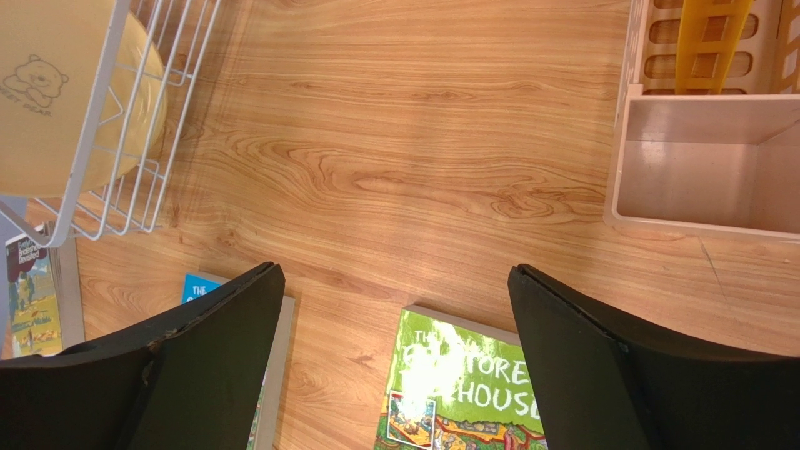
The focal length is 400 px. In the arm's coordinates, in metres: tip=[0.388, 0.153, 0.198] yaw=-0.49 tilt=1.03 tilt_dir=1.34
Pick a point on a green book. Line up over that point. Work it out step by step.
Green book: pixel (459, 400)
Going straight down, the gripper lands at: (488, 264)
Gap right in the picture ≈ -0.020 m
Gap up in the picture ≈ -0.099 m
Picture right, in the arm's axes = (cos(yaw), sin(yaw)) = (cos(-0.49), sin(-0.49)) = (0.882, -0.471)
Picture up, in the arm's axes = (-sin(yaw), cos(yaw)) = (0.471, 0.882)
Move = gap right * picture right + gap up * picture up = -0.020 * (0.882, -0.471) + (-0.099) * (0.471, 0.882) = (-0.064, -0.078) m
Target = tip + move = (0.388, 0.153) + (-0.064, -0.078) = (0.324, 0.075) m
Distance to move = sqrt((-0.064)^2 + (-0.078)^2) = 0.101 m
Lined up before moving (within 0.02 m)? 0.101 >= 0.02, so no
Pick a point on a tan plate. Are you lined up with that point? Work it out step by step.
Tan plate: pixel (48, 63)
Going straight down, the gripper lands at: (488, 264)
Gap right in the picture ≈ -0.358 m
Gap up in the picture ≈ 0.182 m
Picture right, in the arm's axes = (cos(yaw), sin(yaw)) = (cos(-0.49), sin(-0.49)) = (0.882, -0.471)
Picture up, in the arm's axes = (-sin(yaw), cos(yaw)) = (0.471, 0.882)
Move = gap right * picture right + gap up * picture up = -0.358 * (0.882, -0.471) + 0.182 * (0.471, 0.882) = (-0.230, 0.329) m
Target = tip + move = (0.388, 0.153) + (-0.230, 0.329) = (0.158, 0.482) m
Distance to move = sqrt((-0.230)^2 + 0.329^2) = 0.401 m
Lined up (within 0.02 m)? 0.401 >= 0.02, so no
